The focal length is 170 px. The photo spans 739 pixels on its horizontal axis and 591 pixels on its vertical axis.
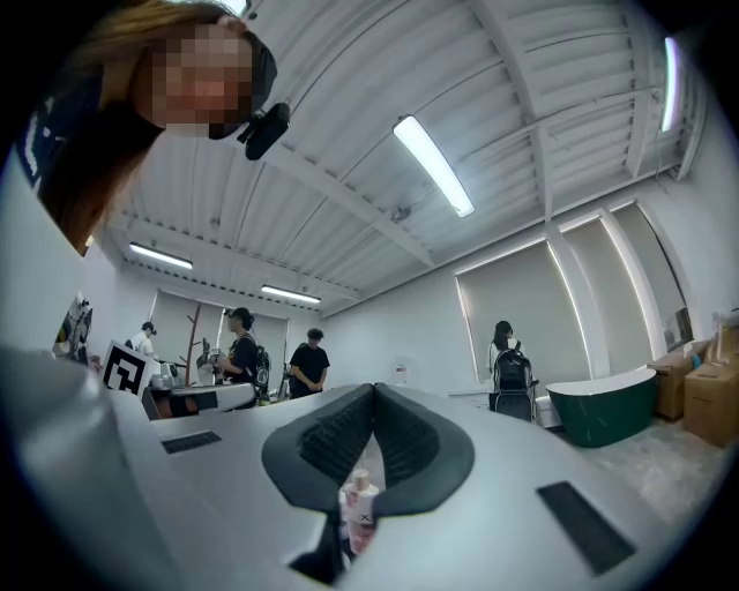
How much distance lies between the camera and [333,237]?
101.78 inches

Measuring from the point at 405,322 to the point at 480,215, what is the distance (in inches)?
94.97

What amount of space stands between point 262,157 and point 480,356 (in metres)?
3.77

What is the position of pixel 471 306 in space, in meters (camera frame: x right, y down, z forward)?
(1.732, 0.192, 2.766)

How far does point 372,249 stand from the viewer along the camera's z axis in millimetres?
2952

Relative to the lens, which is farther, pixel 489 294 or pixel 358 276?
pixel 358 276

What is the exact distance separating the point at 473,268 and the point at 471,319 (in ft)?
3.01

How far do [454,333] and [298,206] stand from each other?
3100 millimetres

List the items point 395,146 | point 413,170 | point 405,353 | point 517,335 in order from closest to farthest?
point 395,146
point 413,170
point 517,335
point 405,353

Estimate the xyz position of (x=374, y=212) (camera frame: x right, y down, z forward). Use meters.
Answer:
(0.040, -1.042, 2.072)

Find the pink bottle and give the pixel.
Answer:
(360, 502)

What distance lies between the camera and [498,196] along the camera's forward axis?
74.03 inches

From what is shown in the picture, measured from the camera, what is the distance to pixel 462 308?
9.279ft

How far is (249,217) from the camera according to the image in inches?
79.77

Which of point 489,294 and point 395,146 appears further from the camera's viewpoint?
point 489,294

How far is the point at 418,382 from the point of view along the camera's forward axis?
3.04 metres

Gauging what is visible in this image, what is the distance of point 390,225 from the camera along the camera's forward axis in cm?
229.8

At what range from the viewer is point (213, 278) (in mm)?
3346
